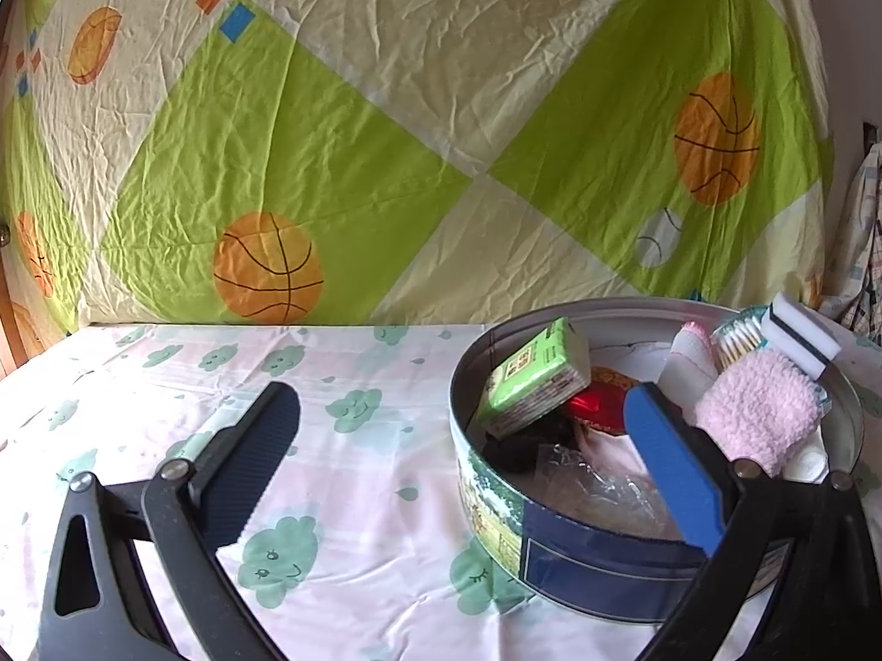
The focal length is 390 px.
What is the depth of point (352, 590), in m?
0.143
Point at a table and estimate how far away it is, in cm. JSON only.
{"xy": [357, 483], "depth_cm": 22.1}
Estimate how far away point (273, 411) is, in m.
0.089
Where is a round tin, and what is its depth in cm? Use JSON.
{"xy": [600, 547], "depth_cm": 10.8}
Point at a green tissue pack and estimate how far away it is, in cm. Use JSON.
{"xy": [536, 371], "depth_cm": 20.4}
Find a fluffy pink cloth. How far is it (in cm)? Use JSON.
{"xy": [757, 412], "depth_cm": 16.2}
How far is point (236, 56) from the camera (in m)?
0.334
